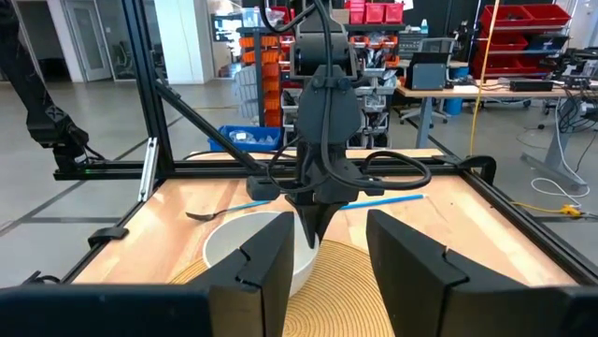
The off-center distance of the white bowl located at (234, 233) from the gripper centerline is 11 cm to the left.
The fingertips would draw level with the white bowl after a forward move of 29 cm.
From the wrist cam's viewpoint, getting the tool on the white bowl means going down.
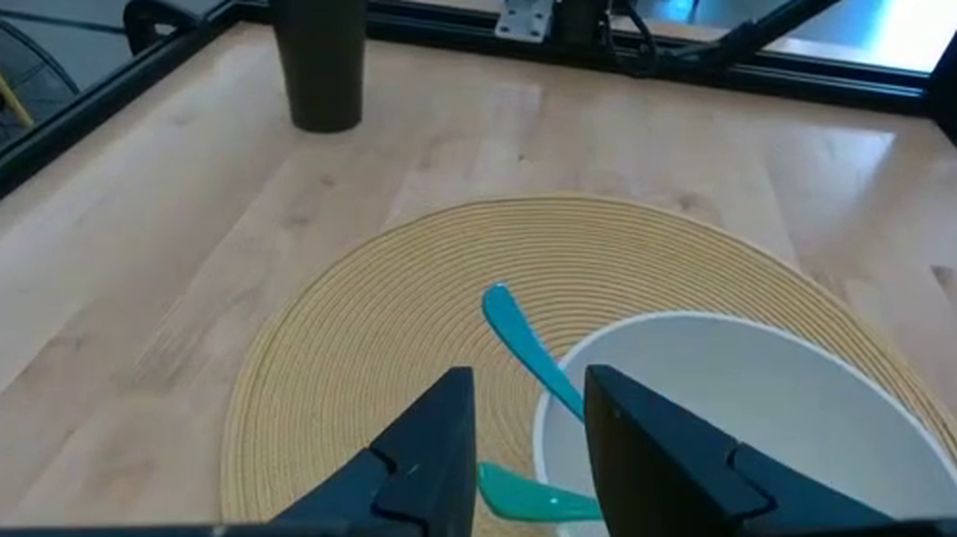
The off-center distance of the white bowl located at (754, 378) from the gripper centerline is 11 cm to the right.
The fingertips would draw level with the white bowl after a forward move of 14 cm.
